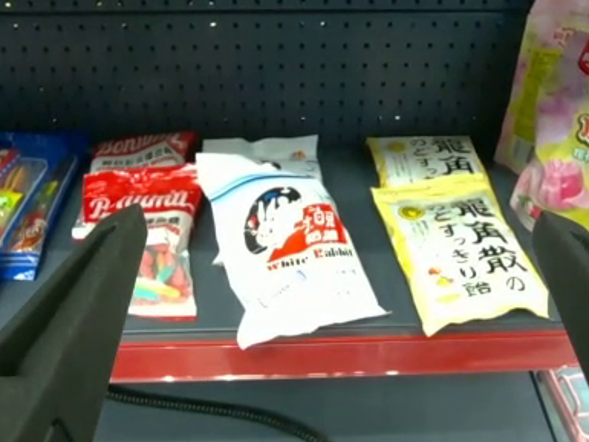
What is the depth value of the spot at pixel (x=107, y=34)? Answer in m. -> approximately 0.546 m
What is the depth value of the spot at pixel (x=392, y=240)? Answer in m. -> approximately 0.497 m
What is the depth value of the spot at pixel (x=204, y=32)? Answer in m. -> approximately 0.544 m
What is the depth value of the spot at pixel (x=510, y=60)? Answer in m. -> approximately 0.556 m
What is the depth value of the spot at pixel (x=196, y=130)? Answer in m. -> approximately 0.618 m
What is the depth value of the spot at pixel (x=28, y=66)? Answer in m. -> approximately 0.571 m
